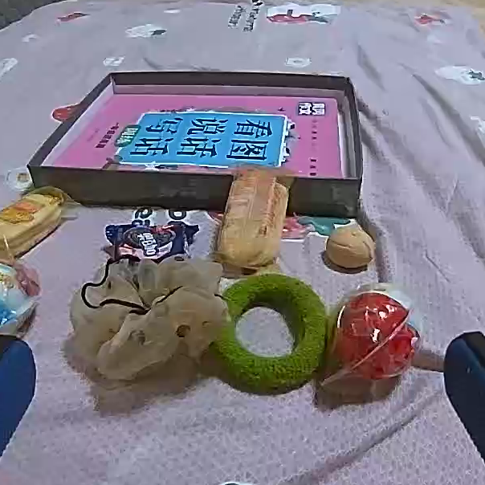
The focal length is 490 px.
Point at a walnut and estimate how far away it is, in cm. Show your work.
Location: (350, 249)
Endpoints: (331, 233), (367, 268)
Size in pixels = √((367 - 331)² + (268 - 233)²) = 50 px
True size ≈ 3.7 cm
Depth = focal length × true size / size in pixels = 490 × 3.7 / 50 = 36.3 cm
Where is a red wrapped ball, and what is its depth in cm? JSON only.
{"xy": [376, 333], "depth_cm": 23.4}
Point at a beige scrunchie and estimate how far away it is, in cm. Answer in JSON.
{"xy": [149, 317], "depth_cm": 22.2}
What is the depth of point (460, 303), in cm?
29.9
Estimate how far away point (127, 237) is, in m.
0.35
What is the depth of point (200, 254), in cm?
36.9
